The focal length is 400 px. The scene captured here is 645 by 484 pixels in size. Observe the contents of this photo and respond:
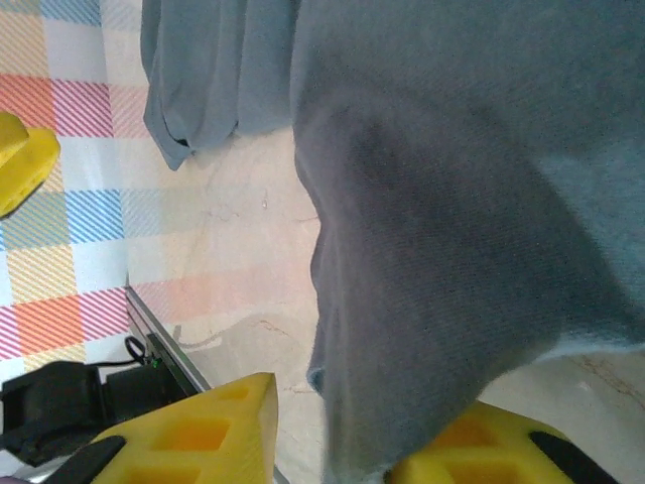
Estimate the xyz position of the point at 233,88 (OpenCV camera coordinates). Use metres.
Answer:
(-0.042, -0.077, 0.197)

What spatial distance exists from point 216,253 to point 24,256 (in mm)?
508

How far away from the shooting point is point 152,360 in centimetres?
48.4

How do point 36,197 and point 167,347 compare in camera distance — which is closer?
point 167,347

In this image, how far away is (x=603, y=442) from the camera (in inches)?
3.49

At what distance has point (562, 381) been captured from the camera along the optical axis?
0.310 ft

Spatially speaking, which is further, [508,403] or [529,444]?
[508,403]

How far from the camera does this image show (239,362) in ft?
0.894

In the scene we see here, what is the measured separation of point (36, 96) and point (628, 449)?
2.515 ft

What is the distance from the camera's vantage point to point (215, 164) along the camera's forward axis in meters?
0.268

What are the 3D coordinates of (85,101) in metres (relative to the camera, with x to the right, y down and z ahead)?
(-0.378, -0.231, 0.637)

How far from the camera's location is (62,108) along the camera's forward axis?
0.622 metres

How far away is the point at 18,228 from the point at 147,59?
0.454m

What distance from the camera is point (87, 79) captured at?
0.636 metres

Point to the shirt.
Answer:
(454, 201)

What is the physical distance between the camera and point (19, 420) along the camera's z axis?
1.149 feet

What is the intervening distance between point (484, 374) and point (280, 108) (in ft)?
0.450

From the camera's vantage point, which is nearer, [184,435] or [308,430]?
[184,435]
